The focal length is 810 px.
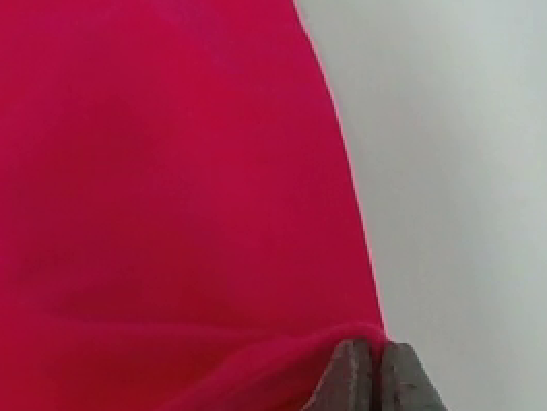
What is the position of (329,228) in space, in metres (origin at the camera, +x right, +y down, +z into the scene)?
(0.015, 0.007, 0.235)

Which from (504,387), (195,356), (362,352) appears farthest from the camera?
(504,387)

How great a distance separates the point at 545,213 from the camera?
30.4 centimetres

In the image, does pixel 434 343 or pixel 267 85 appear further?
pixel 434 343

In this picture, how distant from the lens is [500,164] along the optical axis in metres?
0.307

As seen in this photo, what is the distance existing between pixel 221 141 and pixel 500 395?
145 millimetres

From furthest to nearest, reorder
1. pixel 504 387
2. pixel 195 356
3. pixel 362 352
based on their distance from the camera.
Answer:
pixel 504 387
pixel 195 356
pixel 362 352

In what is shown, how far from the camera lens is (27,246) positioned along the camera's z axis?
0.244 metres

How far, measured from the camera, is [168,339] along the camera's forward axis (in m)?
0.231

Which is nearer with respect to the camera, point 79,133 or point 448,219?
point 79,133

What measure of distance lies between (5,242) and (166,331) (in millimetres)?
54

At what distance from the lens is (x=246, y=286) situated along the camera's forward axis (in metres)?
0.230

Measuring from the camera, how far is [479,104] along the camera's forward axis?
12.22 inches

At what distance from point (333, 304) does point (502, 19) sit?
5.96 inches

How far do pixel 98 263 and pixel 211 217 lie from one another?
0.036 m

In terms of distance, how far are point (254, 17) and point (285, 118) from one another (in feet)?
0.121

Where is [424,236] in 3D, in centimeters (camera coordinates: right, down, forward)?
(5.5, 1.2, 30.3)

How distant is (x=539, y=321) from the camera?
29.9 centimetres

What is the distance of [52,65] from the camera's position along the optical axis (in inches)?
9.80

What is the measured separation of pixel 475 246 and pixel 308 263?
0.320 feet

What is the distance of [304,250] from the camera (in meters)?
0.232

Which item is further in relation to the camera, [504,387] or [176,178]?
[504,387]

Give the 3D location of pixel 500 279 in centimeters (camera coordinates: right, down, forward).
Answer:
(8.5, 2.8, 30.1)
